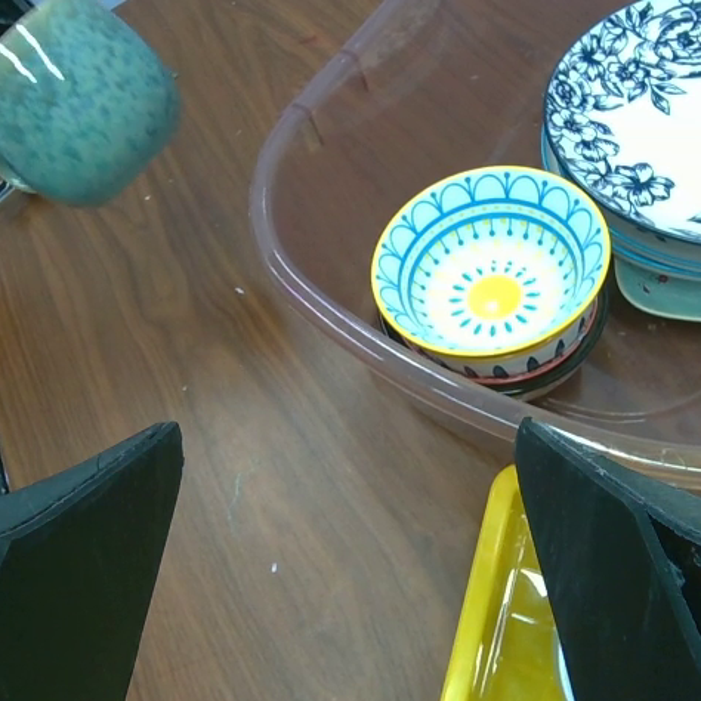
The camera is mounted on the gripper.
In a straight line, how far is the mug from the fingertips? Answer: 251 mm
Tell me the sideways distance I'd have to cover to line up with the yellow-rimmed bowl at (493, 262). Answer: 86 mm to the right
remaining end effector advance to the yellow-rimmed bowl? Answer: 190 mm
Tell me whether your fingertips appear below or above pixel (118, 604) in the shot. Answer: above
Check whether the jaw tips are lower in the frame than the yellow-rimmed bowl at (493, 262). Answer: yes
